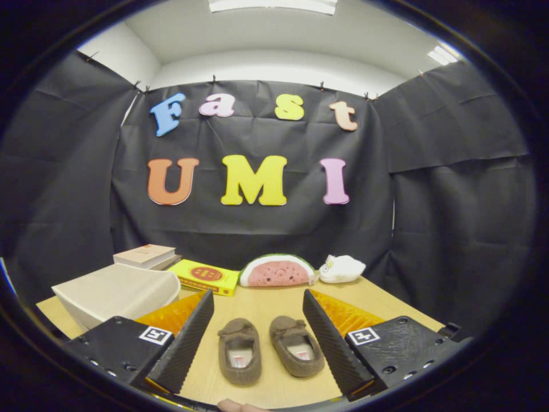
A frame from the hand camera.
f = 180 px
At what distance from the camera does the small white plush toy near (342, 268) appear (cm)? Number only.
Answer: 68.3
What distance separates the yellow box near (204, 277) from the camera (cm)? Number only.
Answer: 59.4
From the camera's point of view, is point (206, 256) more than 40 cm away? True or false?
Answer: True.
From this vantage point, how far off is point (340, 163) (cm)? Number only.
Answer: 105.2
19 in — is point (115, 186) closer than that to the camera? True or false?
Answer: False.
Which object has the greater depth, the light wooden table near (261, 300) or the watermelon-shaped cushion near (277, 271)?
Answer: watermelon-shaped cushion
